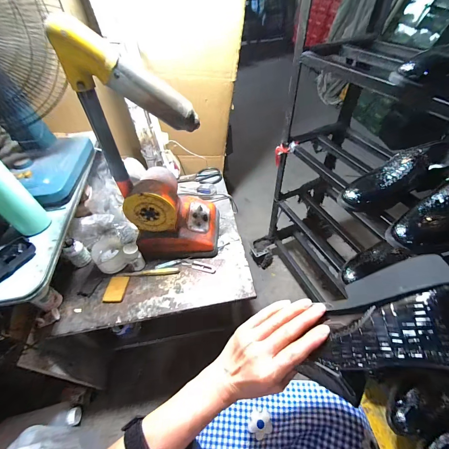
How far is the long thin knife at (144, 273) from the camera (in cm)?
66.0
